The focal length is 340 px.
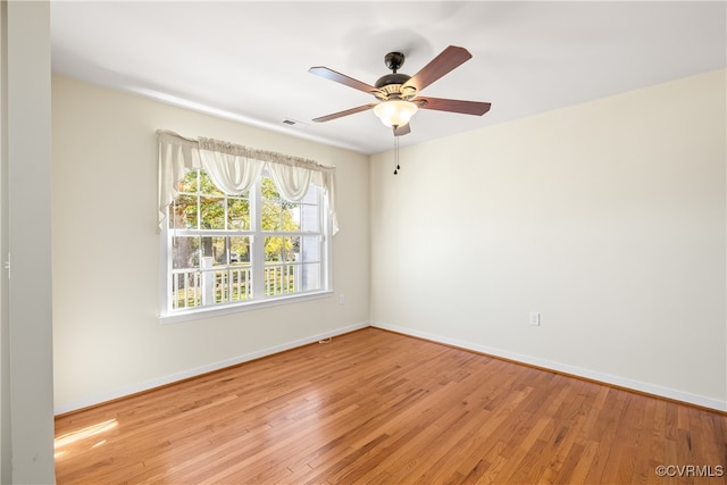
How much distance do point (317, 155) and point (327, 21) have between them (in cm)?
236

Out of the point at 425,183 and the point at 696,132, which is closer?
the point at 696,132

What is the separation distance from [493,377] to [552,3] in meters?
2.87

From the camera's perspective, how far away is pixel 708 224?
8.47 ft

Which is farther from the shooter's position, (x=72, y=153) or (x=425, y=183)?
(x=425, y=183)

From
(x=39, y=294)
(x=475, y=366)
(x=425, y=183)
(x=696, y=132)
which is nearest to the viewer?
(x=39, y=294)

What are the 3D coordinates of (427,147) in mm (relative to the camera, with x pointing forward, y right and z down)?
(4266, 808, -1201)

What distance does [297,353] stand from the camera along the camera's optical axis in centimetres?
381

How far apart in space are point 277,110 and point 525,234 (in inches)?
109

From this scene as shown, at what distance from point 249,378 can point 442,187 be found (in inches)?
117

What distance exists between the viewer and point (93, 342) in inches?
104

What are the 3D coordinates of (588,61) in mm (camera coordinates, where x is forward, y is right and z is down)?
(2385, 1586, -1271)

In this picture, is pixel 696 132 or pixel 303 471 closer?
pixel 303 471

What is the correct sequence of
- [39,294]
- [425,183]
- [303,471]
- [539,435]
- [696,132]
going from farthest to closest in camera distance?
[425,183] > [696,132] > [539,435] > [303,471] > [39,294]

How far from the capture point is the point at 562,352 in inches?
129

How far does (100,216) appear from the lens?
2686 mm

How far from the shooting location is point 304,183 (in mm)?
4043

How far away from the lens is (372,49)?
221 centimetres

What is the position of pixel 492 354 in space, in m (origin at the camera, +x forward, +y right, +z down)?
(3.72, 1.42, 1.23)

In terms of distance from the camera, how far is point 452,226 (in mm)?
4078

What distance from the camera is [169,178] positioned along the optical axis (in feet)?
9.78

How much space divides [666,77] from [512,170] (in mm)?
1333

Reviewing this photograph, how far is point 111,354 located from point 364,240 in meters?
3.12
